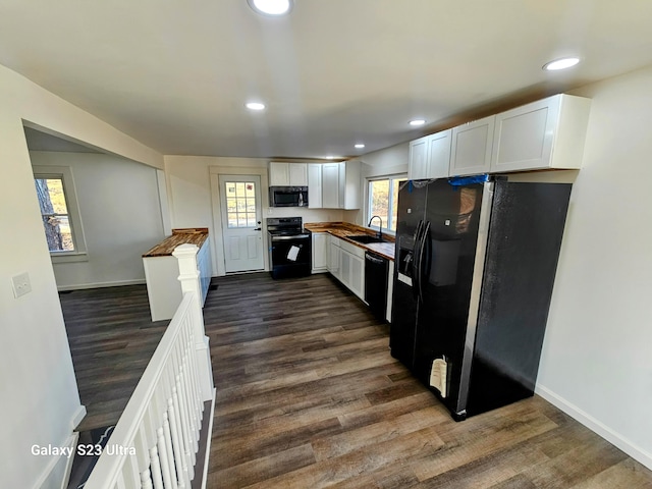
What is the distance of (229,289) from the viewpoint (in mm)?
4508

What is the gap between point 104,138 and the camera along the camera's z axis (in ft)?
8.35

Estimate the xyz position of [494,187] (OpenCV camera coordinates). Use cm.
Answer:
(104, -35, 165)

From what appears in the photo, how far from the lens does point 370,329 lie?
3203 mm

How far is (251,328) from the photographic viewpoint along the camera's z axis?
10.6 ft

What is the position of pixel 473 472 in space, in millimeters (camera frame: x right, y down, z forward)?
(881, 1362, 1592)

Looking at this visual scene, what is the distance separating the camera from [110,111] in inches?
87.9

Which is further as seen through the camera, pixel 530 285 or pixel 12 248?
pixel 530 285

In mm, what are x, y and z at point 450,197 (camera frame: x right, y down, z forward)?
(887, -337, 1892)

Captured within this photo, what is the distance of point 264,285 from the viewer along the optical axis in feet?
15.4

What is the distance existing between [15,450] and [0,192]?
1360mm

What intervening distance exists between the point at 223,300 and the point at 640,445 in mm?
4297

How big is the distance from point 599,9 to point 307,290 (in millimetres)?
4019

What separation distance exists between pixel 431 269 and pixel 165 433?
74.5 inches

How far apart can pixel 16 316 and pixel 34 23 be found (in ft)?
4.76

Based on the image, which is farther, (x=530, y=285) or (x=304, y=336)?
(x=304, y=336)

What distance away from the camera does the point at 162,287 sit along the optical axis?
3432 millimetres

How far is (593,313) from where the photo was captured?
183cm

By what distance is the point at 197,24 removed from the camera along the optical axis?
112 centimetres

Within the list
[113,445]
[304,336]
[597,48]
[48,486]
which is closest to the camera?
[113,445]

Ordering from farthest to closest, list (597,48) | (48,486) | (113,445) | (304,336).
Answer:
(304,336)
(48,486)
(597,48)
(113,445)

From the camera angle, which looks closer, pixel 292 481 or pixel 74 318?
pixel 292 481

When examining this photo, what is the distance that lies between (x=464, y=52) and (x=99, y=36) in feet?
5.63
